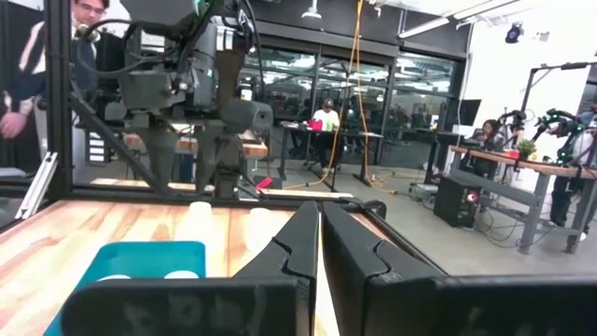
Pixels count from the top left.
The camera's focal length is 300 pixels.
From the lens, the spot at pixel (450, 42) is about 4.64 m away.
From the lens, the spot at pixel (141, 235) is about 0.55 m away.
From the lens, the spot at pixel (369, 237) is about 0.08 m away.
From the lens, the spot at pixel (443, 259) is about 2.29 m away.
